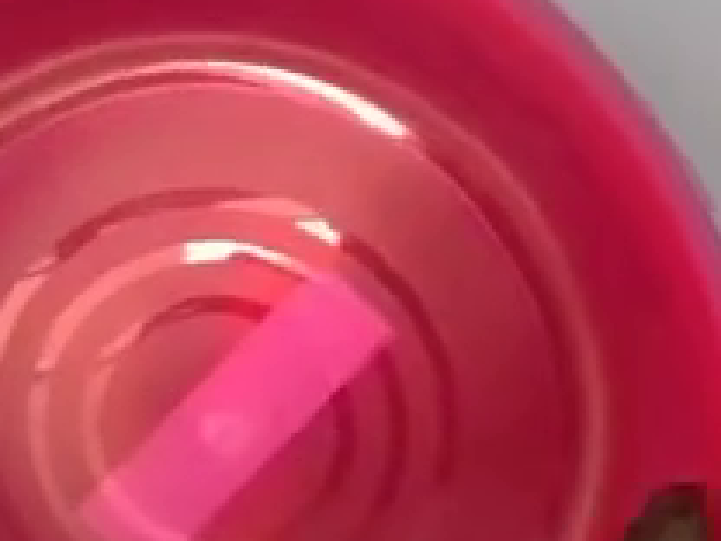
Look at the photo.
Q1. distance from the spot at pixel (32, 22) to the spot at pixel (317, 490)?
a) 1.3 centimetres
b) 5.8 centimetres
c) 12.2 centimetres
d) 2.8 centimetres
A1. b) 5.8 centimetres

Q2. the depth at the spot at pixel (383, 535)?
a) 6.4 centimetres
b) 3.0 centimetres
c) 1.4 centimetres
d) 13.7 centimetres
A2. d) 13.7 centimetres

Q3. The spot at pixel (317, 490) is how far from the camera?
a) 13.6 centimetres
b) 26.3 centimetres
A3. a) 13.6 centimetres

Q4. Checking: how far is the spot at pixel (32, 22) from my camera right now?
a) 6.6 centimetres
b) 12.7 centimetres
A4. b) 12.7 centimetres

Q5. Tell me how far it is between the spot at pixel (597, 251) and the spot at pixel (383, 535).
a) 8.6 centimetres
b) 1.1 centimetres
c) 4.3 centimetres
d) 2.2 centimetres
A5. c) 4.3 centimetres

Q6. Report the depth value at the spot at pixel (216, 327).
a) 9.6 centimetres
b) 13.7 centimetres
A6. b) 13.7 centimetres

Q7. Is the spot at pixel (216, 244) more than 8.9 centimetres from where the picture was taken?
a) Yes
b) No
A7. a) Yes

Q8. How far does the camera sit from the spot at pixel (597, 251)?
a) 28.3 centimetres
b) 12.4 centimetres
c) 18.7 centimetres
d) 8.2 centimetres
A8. b) 12.4 centimetres

